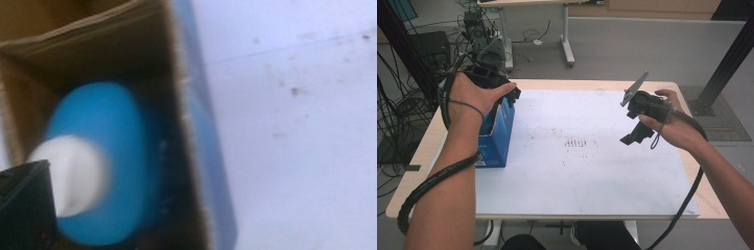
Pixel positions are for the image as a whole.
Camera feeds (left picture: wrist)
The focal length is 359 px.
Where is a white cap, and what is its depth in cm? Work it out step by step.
Location: (76, 173)
Opposite edges: (58, 137), (91, 207)
Size in the image = √((91 - 58)² + (207 - 137)²) = 77 px
Physical size ≈ 3.3 cm
Depth = focal length × physical size / size in the image = 359 × 3.3 / 77 = 15.4 cm
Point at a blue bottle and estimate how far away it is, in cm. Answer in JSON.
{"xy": [120, 166], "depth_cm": 16.8}
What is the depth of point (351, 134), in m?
0.310
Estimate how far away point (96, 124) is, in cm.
16.7
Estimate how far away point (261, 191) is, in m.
0.322
